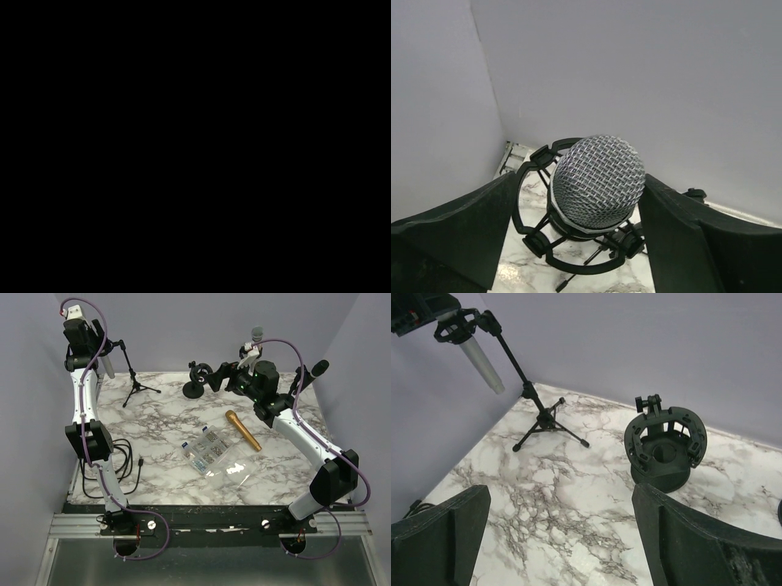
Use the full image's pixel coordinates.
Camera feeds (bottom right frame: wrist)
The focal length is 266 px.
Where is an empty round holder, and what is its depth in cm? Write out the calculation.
Position in the image: (660, 473)
Opposite edges: (625, 432), (703, 456)
Apparent size = sqrt((703 - 625)^2 + (456 - 432)^2) = 82 px
Actual size: about 10.5 cm
Depth = focal length * actual size / apparent size = 266 * 10.5 / 82 = 34.1 cm
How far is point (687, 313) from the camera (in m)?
0.40
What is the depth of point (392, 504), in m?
0.67
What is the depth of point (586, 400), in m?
0.71
